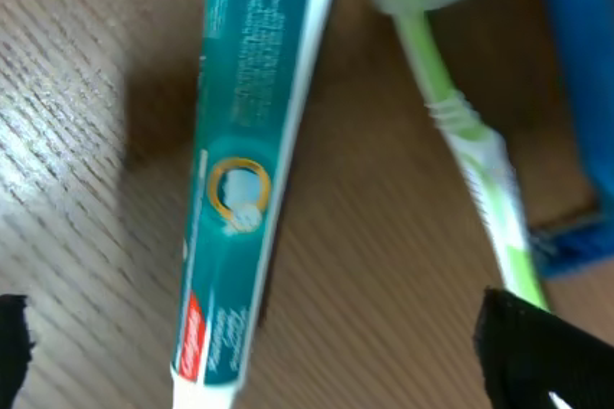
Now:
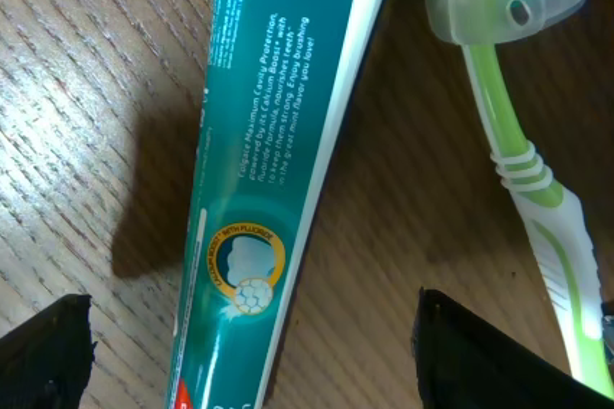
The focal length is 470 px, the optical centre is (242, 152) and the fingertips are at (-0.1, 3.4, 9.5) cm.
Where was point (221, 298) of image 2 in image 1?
[221, 220]
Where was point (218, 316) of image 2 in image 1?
[219, 234]
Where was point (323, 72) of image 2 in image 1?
[292, 39]
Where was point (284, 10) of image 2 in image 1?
out of view
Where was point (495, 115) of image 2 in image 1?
[426, 69]
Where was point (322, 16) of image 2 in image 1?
out of view
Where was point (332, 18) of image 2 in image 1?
out of view
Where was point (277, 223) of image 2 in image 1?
[262, 158]
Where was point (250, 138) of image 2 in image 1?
[238, 92]
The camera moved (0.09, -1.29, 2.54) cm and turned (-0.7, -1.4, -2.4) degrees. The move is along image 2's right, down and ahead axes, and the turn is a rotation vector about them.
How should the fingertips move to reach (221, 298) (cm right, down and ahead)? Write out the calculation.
In image 1: (221, 220)
Lens distortion: small
Corrected for the turn = (221, 220) rotated by (0.7, 1.4, 2.4) degrees = (230, 213)
Shift in y = 213 − 298 = -85 px
Pixels from centre = 213 − 152 = 61 px
Depth = (focal length × move down − pixels from centre × move ahead) ÷ shift = (470 × (-1.29) − 61 × 2.54) ÷ (-85) = (-606.3 − 154.94) ÷ (-85) = -761.24 ÷ (-85) = 9.0 cm
Right of the camera = (x − centre x) × depth ÷ focal length = (221 − 242) × 9.0 ÷ 470 = -0.4 cm
Down from the camera = (y − centre y) × depth ÷ focal length = (298 − 152) × 9.0 ÷ 470 = 2.8 cm
From the fingertips = (right, down, depth) − fingertips = (-0.4, 2.8, 9.0) − (-0.1, 3.4, 9.5) = (-0.3, -0.6, -0.5) cm
Between the fingers? yes
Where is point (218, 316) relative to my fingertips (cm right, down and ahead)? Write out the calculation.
In image 1: (219, 234)
Lens distortion: small
Corrected for the turn = (219, 234) rotated by (0.7, 1.4, 2.4) degrees = (227, 227)
Shift in y = 227 − 316 = -89 px
Pixels from centre = 227 − 152 = 75 px
Depth = (focal length × move down − pixels from centre × move ahead) ÷ shift = (470 × (-1.29) − 75 × 2.54) ÷ (-89) = (-606.3 − 190.5) ÷ (-89) = -796.8 ÷ (-89) = 9.0 cm
Right of the camera = (x − centre x) × depth ÷ focal length = (218 − 242) × 9.0 ÷ 470 = -0.5 cm
Down from the camera = (y − centre y) × depth ÷ focal length = (316 − 152) × 9.0 ÷ 470 = 3.1 cm
From the fingertips = (right, down, depth) − fingertips = (-0.5, 3.1, 9.0) − (-0.1, 3.4, 9.5) = (-0.4, -0.3, -0.5) cm
Between the fingers? yes
